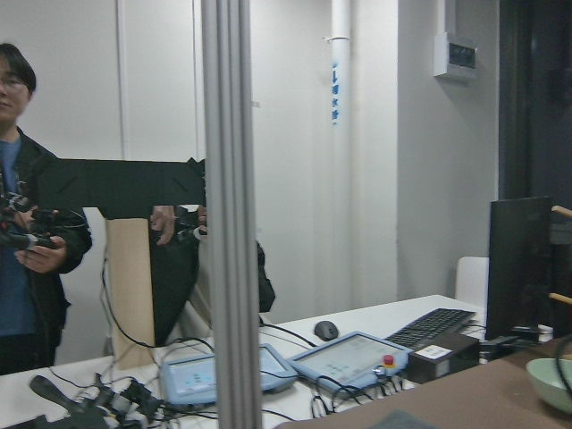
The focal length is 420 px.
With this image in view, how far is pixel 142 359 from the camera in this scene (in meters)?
1.122

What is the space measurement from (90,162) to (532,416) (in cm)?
105.3

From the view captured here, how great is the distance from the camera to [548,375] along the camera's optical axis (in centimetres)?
76.2

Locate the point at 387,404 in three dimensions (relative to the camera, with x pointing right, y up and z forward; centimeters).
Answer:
(17.4, -32.4, 71.8)

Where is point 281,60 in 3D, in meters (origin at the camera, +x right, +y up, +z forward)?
(-0.030, 1.043, 2.767)

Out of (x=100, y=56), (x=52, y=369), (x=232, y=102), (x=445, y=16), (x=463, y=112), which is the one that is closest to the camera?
(x=232, y=102)

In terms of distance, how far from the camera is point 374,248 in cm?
264.3

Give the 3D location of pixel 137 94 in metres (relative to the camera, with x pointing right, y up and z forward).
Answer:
(-0.845, 0.695, 2.353)

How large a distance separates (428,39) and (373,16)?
0.356 meters

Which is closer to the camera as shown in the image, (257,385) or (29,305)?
(257,385)

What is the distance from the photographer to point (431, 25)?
2463mm

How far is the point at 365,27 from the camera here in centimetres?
253.1

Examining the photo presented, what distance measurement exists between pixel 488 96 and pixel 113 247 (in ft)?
8.651

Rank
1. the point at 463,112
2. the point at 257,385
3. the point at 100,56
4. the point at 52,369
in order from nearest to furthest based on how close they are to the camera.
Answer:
the point at 257,385, the point at 52,369, the point at 100,56, the point at 463,112

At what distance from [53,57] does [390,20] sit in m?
1.836

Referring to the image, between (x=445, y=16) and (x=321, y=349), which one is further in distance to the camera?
(x=445, y=16)

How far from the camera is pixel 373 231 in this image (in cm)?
263.8

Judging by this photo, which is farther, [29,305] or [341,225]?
[341,225]

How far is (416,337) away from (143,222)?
85.1 centimetres

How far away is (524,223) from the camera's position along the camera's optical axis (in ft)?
3.403

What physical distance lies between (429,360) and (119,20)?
229.5cm

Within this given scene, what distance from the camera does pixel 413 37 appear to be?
2399 mm

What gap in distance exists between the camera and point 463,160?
2708mm
